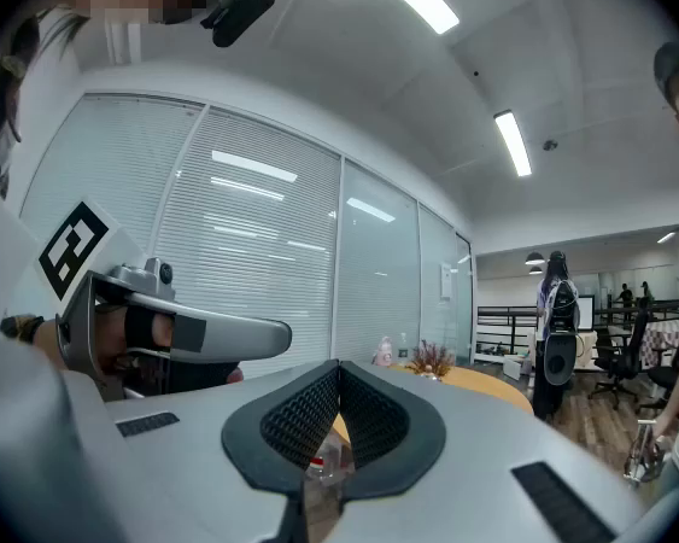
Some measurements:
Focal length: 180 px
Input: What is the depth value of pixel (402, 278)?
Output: Its depth is about 1.72 m.
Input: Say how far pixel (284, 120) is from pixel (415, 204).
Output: Close to 1.64 m.
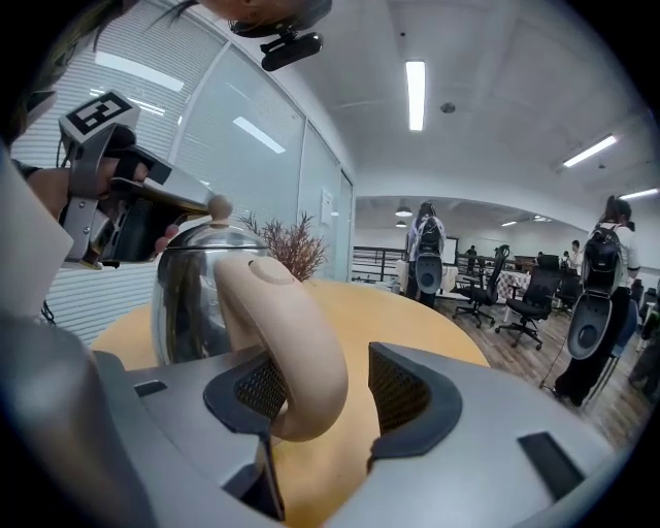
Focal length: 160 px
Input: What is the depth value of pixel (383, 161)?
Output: Its depth is about 3.10 m.
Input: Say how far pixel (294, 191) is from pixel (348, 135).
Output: Close to 2.31 m.
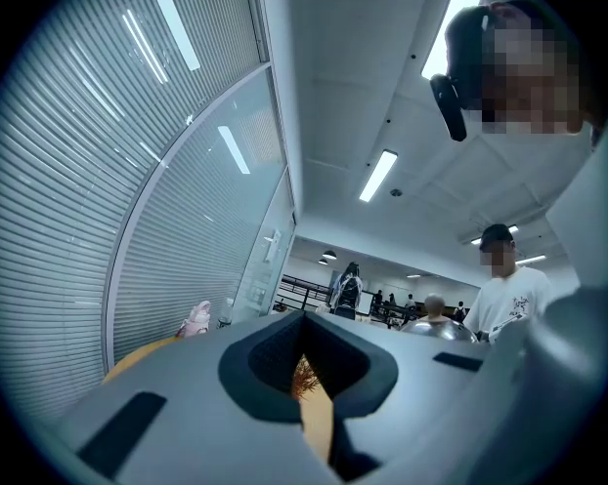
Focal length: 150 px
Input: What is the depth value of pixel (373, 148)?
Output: Its depth is about 2.39 m.
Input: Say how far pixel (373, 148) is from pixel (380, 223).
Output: Close to 2.11 m.
